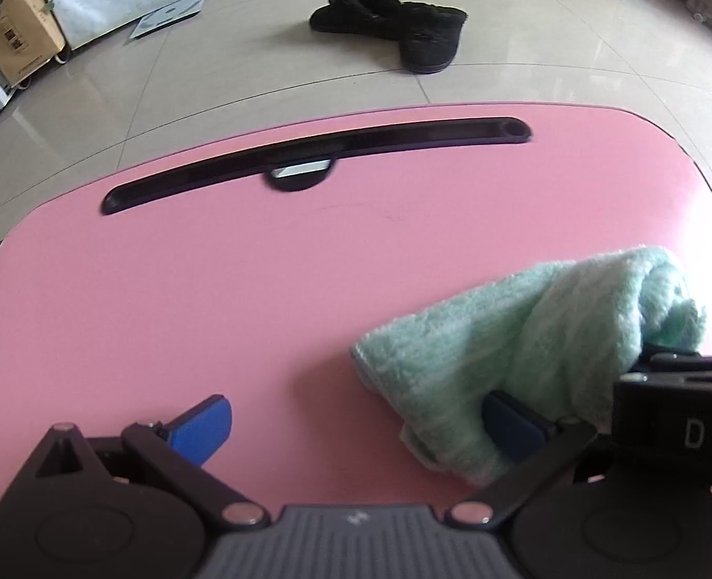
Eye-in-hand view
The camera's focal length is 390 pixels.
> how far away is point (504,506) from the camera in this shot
5.9 cm.
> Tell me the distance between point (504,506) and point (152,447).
7.8 cm.
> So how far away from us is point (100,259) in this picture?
20.8 cm.
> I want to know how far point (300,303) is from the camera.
18.1 cm.
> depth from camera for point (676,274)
9.3 cm.
